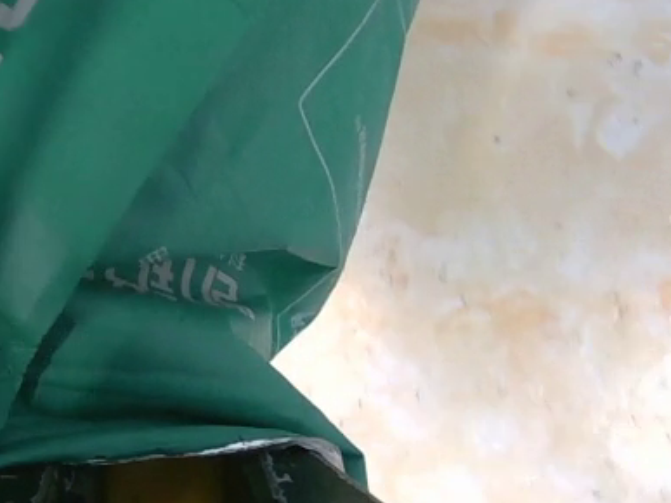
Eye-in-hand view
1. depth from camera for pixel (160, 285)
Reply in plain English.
11.6cm or so.
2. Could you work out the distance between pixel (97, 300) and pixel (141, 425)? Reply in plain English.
It comes to 1.9cm.
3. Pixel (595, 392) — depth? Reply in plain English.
27.6cm from the camera.
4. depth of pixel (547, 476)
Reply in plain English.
Looks like 28.3cm.
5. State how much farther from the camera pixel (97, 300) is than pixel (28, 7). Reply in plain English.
Approximately 2.2cm.
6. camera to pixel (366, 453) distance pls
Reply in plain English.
I'd estimate 29.4cm.
